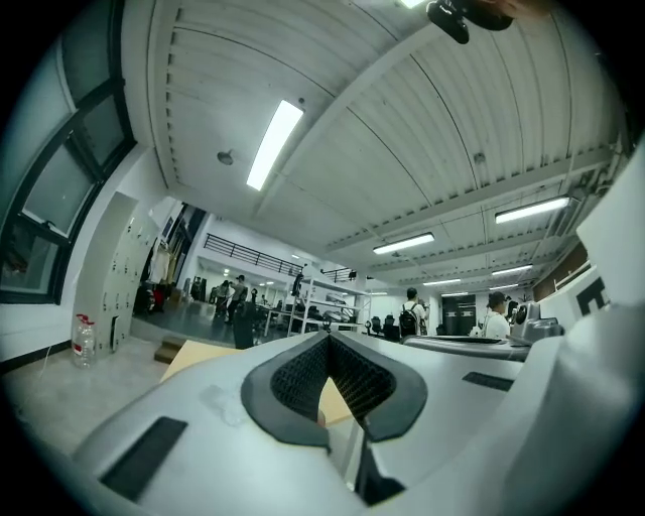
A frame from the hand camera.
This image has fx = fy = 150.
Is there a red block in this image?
Nope
